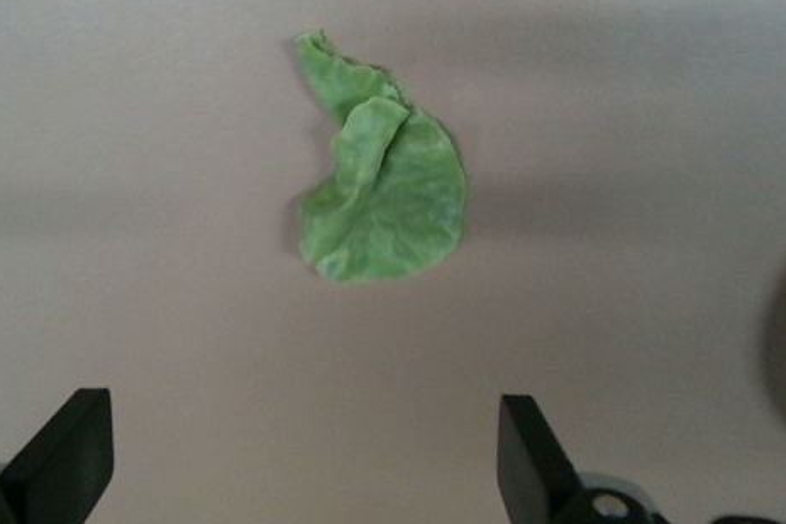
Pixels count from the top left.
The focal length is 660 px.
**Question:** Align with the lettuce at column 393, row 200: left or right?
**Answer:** right

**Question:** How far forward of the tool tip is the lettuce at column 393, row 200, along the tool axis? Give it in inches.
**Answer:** ~8.5 inches

